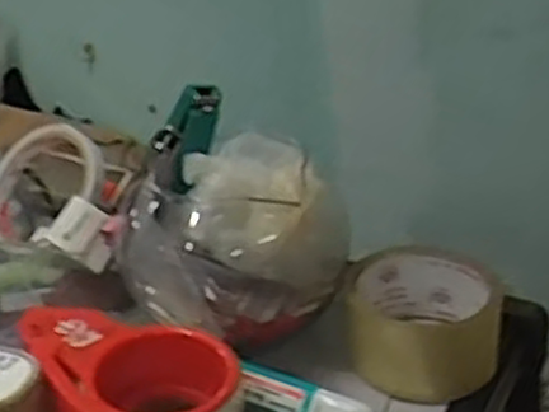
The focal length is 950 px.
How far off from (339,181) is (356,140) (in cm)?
8.0

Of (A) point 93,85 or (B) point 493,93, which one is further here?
(A) point 93,85

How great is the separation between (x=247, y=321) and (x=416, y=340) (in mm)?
96

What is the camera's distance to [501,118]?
1.465m

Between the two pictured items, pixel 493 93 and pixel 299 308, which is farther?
pixel 493 93

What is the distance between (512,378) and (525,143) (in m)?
0.944

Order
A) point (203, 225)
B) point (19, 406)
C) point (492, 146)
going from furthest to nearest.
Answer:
point (492, 146) > point (203, 225) > point (19, 406)

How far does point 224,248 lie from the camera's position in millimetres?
537

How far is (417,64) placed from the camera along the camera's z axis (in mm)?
1403

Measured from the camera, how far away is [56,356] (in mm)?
505

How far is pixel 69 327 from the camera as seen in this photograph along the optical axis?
20.71 inches

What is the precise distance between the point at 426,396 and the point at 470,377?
0.089ft

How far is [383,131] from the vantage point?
4.924 ft

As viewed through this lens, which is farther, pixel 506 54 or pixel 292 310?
pixel 506 54

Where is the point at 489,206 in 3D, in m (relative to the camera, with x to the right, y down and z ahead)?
(0.350, 0.001, 1.574)

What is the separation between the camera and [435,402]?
0.544 m

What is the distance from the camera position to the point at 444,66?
1.393m

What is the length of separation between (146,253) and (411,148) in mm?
1016

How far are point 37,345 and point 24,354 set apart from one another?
11 mm

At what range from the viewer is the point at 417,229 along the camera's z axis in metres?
1.608

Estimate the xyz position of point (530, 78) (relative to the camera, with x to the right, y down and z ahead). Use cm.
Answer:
(36.4, -18.2, 138.7)

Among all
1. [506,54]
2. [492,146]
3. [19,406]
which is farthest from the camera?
[492,146]

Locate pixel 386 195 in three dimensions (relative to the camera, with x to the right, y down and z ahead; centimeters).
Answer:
(18.4, -1.7, 157.4)
